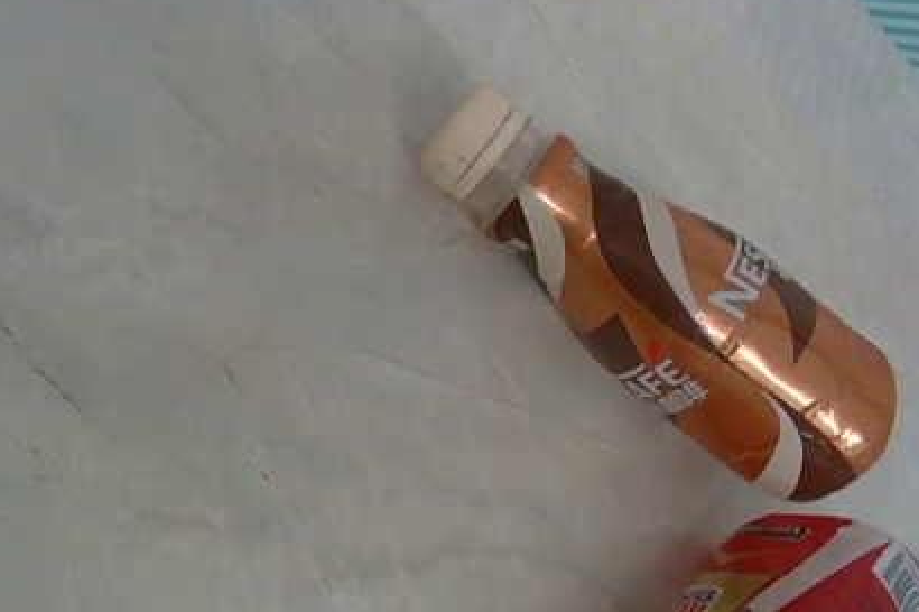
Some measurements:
Does the brown-labelled bottle at column 673, row 299 measure wider than 27 millimetres across?

Yes

Tell me the actual length of the brown-labelled bottle at column 673, row 299. Report lengths in millimetres. Tell me briefly.

Somewhere around 162 millimetres.

